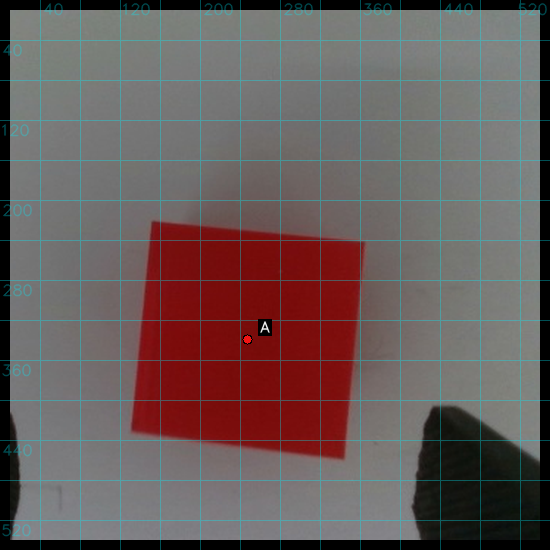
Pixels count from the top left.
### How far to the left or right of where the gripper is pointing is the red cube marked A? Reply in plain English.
0.9 centimeters to the right, approximately.

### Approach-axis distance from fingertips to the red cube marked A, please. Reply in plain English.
The red cube marked A is 4.0 centimeters ahead.

